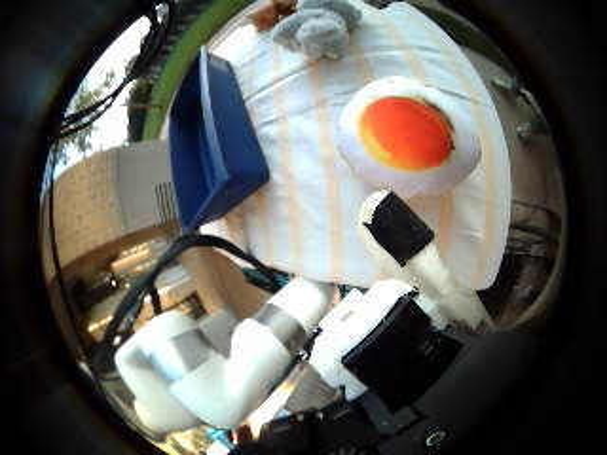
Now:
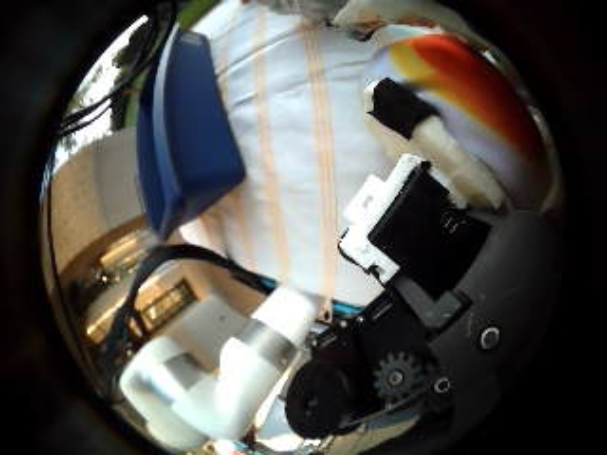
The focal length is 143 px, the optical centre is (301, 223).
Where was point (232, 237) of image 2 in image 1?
[253, 234]
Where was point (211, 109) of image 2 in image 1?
[243, 126]
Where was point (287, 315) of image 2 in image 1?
[300, 301]
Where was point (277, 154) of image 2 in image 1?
[294, 161]
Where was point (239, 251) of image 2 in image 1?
[259, 246]
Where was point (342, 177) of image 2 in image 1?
[341, 173]
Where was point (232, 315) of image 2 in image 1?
hidden
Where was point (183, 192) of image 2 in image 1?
[228, 176]
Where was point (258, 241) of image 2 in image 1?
[277, 234]
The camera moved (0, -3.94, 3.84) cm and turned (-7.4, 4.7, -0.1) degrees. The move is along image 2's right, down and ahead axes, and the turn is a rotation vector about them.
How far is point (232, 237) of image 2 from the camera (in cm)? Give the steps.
Same point in image 1: (253, 234)
Lens distortion: small
With the camera's turn undone = (253, 234) rotated by (7.4, -4.7, 0.1) degrees = (240, 215)
Disparity in y = 215 - 237 = -22 px
Pixels from centre = 215 - 223 = -8 px
Depth = (focal length * move down - pixels from centre * move ahead) / disparity = (143 * (-3.94) - (-8) * 3.84) / (-22) = (-563.42 - (-30.72)) / (-22) = -532.7 / (-22) = 24.2 cm
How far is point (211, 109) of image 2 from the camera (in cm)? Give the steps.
Same point in image 1: (243, 126)
Lens distortion: too large to triangulate
Depth by eye ≈ 11.6 cm
